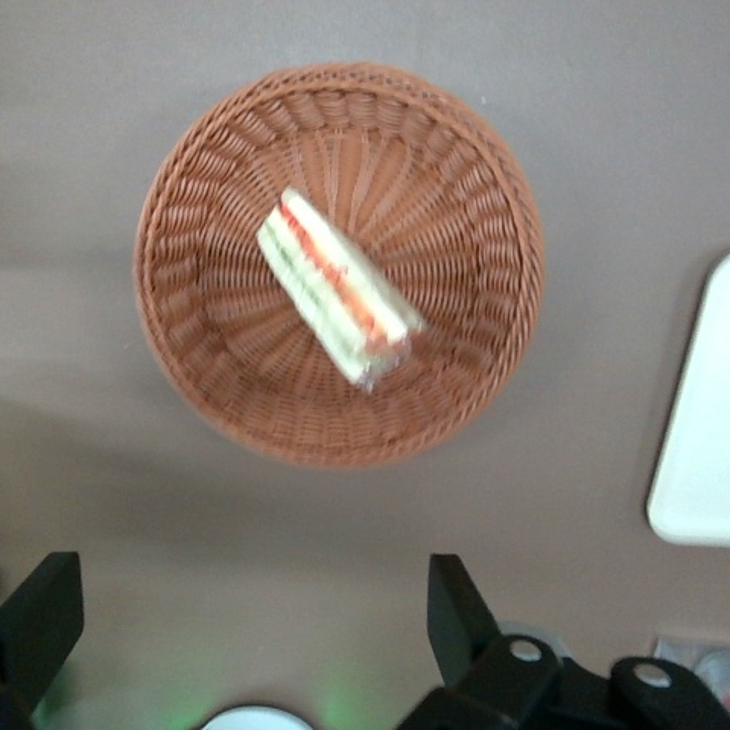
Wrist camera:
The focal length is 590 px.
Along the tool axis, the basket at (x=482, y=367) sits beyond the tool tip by 0.291 m.
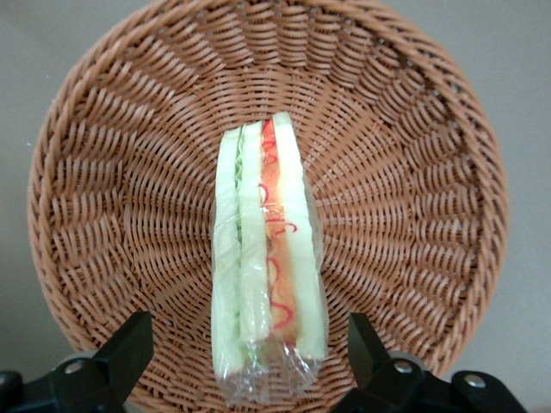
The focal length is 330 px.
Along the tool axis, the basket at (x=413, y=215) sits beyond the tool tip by 0.085 m.
